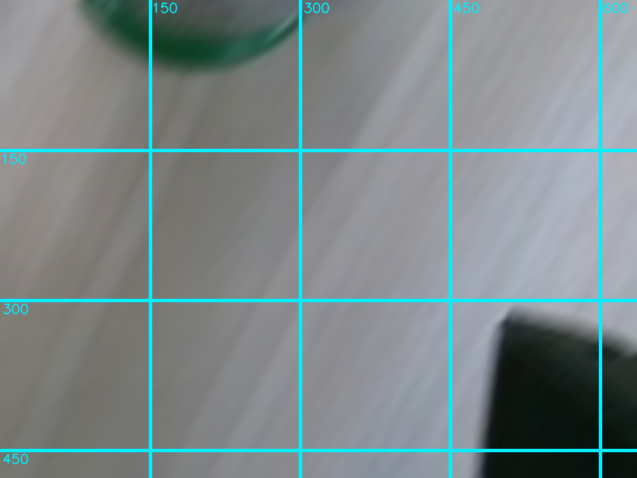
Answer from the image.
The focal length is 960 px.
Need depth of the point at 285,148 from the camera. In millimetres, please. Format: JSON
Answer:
{"result_mm": 148}
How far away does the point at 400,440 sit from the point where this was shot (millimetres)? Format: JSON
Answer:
{"result_mm": 157}
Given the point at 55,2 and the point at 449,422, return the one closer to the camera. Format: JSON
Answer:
{"result": "point at 55,2"}
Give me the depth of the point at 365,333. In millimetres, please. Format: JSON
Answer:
{"result_mm": 154}
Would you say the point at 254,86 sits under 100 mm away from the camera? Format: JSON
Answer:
{"result": false}
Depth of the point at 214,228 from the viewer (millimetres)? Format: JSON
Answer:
{"result_mm": 144}
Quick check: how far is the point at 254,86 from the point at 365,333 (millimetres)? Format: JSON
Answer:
{"result_mm": 41}
